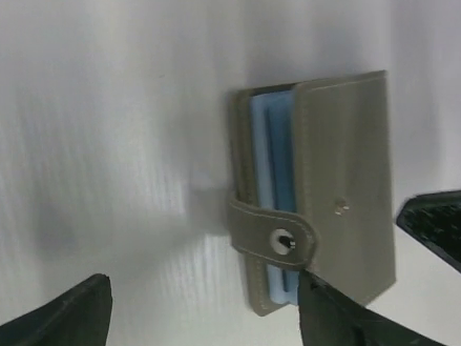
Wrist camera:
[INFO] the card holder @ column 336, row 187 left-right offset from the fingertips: 2.2 inches to the right
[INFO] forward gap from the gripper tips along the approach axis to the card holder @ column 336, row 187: 1.7 inches
